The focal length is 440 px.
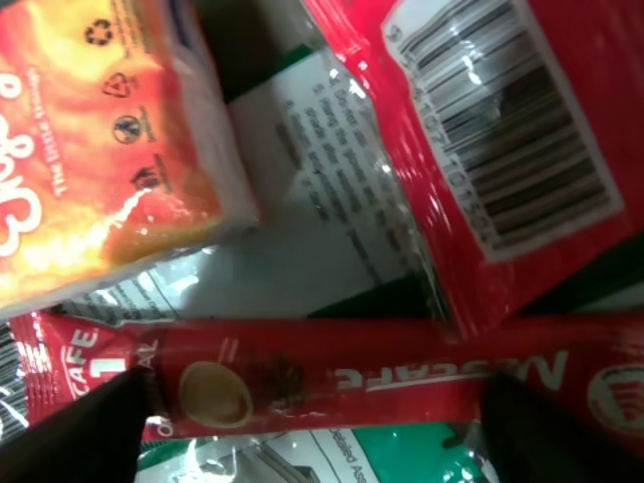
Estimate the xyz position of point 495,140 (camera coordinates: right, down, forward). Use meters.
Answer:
(0.027, -0.016, 0.068)

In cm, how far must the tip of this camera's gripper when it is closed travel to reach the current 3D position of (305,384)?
0.8

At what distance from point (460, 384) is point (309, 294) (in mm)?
36

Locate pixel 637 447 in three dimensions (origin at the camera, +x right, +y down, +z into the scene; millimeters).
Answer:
(59, 38, 82)

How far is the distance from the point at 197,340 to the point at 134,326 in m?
0.018

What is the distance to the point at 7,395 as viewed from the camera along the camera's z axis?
0.105 m

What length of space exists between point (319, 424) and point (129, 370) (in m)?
0.042

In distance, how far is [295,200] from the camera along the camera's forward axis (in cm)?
9.1

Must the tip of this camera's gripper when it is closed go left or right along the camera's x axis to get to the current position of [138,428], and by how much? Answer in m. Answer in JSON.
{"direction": "left", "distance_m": 0.037}

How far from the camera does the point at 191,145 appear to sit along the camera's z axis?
68 millimetres

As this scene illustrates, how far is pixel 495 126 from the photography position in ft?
0.219

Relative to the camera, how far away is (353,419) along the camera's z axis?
0.090m

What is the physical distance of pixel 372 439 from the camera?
0.335ft

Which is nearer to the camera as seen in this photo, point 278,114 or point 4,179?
point 4,179

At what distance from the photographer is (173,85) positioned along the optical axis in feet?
0.225

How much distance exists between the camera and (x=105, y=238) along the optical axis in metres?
0.067

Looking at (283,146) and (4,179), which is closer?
(4,179)

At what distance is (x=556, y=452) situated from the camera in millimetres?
69

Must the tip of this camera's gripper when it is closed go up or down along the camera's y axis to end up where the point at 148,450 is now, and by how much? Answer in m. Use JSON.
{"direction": "down", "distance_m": 0.019}

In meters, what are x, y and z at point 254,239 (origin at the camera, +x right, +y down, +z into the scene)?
(-0.015, 0.000, 0.094)

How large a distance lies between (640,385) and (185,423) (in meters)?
0.091

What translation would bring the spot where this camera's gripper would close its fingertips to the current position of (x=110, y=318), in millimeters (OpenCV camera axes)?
(-46, -16, 6)

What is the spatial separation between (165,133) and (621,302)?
0.091 metres

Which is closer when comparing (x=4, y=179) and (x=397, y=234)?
(x=4, y=179)

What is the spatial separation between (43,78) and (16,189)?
0.019 m
